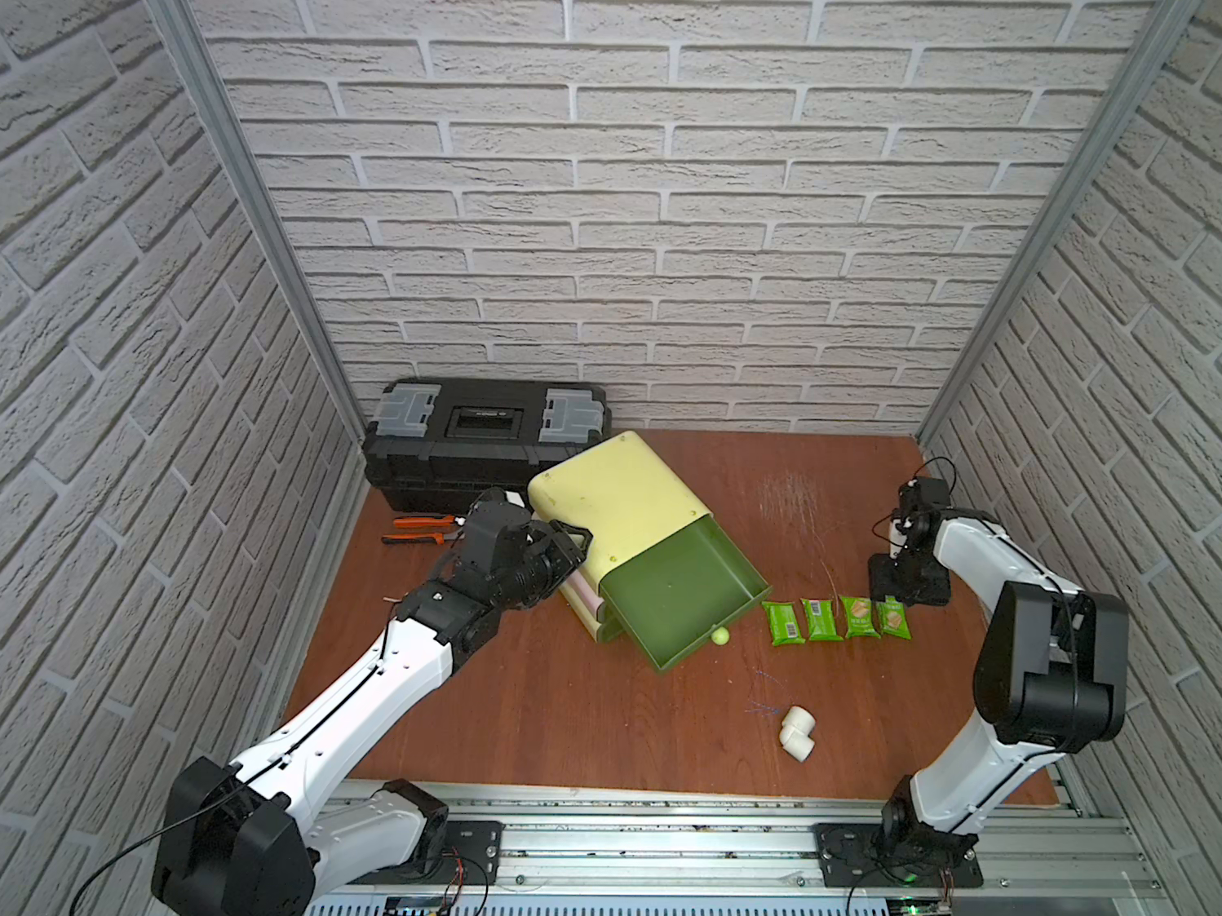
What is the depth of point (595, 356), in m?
1.125
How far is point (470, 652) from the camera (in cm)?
58.7
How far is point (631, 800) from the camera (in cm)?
82.6
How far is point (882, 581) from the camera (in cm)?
86.8
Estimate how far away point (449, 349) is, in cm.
111.1
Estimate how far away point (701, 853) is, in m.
0.769
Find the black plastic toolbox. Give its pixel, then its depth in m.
(429, 445), 0.972 m
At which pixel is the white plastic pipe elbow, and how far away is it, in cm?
(798, 725), 83.6 cm
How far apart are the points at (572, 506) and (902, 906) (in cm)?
65.7
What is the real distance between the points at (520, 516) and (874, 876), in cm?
63.0
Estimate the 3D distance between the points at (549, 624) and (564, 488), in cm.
24.5
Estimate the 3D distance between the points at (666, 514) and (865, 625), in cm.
39.3
